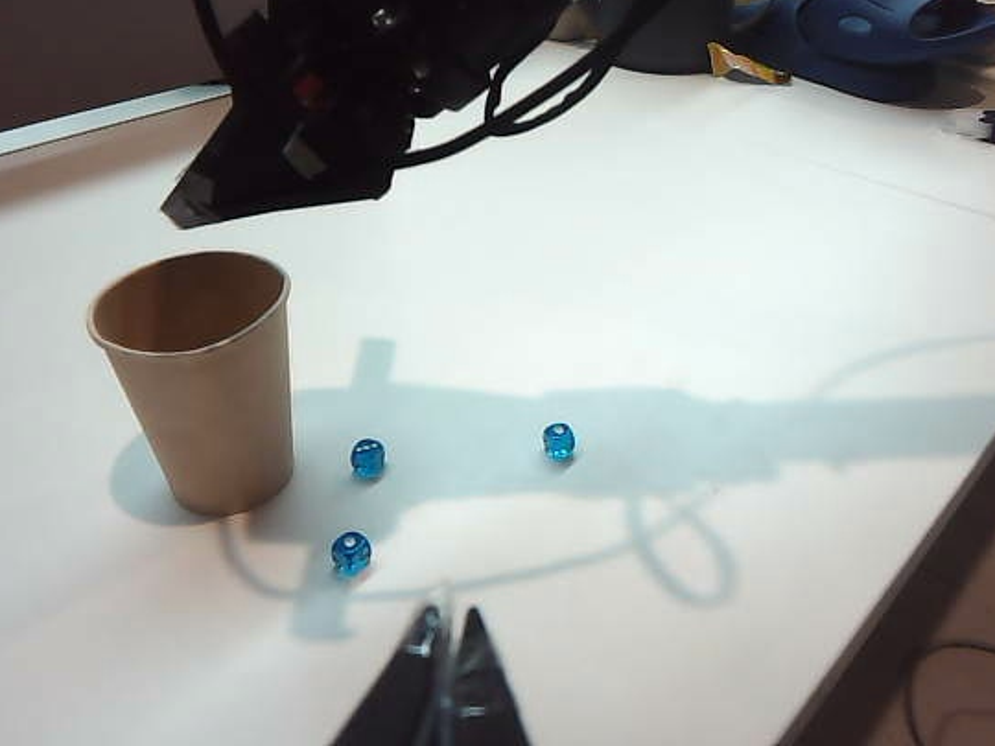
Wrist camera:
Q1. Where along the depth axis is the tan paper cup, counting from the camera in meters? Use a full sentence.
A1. The distance from the camera to the tan paper cup comes out to 0.368 m.

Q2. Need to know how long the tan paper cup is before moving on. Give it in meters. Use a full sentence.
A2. The estimate for the length of the tan paper cup is 0.108 m.

